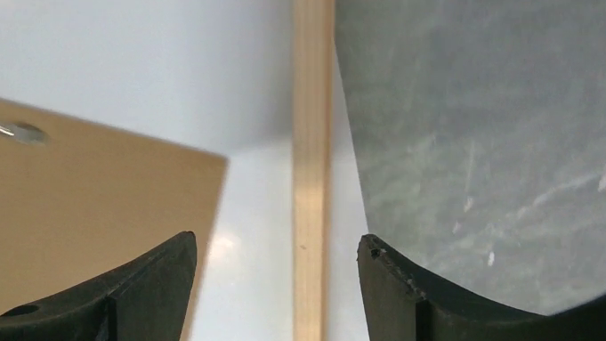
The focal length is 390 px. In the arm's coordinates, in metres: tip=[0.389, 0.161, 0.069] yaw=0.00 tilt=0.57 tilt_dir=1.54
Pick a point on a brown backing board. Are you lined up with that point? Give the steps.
Brown backing board: at (31, 215)
Where the gripper would land: (279, 192)
Offset right in the picture ~ -0.134 m
Offset up in the picture ~ -0.011 m
Picture right, in the arm's axes = (cos(yaw), sin(yaw)) = (cos(0.00), sin(0.00)) = (1.000, 0.000)
Picture up, in the arm's axes = (-sin(yaw), cos(yaw)) = (0.000, 1.000)
Move = offset right * picture right + offset up * picture up = -0.134 * (1.000, 0.000) + (-0.011) * (0.000, 1.000) = (-0.134, -0.011) m
New position = tip + move = (0.389, 0.161) + (-0.134, -0.011) = (0.255, 0.150) m
Length of the move = sqrt((-0.134)**2 + (-0.011)**2) = 0.134 m
Lined up (within 0.02 m)? 0.134 >= 0.02, so no
